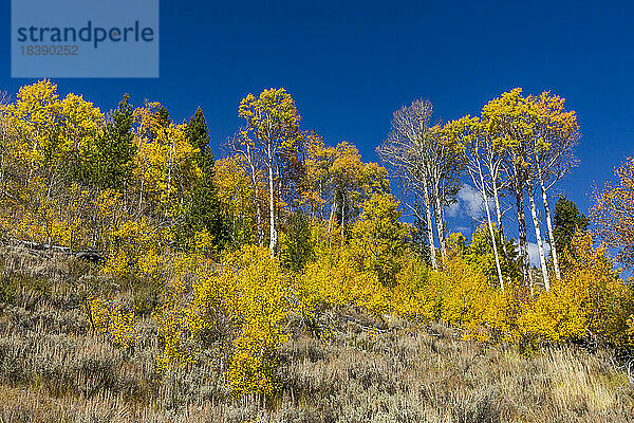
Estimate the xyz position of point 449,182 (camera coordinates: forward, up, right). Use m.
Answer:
(23.56, 1.85, 8.43)

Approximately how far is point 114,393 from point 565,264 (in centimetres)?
1583

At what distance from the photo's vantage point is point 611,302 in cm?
917

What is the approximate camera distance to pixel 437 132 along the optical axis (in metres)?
22.5

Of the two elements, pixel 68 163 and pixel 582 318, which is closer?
pixel 582 318

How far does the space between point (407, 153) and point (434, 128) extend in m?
2.30

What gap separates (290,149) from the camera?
64.0 ft

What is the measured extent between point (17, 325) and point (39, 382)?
2.82 meters

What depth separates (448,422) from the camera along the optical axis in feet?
15.9

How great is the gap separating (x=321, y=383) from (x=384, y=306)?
27.7ft

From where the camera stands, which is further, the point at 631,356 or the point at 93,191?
the point at 93,191

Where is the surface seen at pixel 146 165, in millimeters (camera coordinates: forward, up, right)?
(22047, 2734, -10151)

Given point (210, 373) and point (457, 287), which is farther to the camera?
point (457, 287)

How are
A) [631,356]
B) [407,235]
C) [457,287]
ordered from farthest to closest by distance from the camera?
[407,235]
[457,287]
[631,356]

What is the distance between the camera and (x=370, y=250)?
19.9 m

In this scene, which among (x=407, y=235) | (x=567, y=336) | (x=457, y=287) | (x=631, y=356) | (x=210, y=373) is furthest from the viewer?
(x=407, y=235)

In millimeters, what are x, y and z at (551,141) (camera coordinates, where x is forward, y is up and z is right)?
(16172, 3066, 10213)

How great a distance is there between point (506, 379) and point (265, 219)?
56.4ft

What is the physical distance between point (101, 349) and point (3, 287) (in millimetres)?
3511

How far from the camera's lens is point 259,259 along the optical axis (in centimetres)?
997

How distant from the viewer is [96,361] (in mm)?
5902

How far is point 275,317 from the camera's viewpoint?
659 cm

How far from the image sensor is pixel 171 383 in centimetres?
570
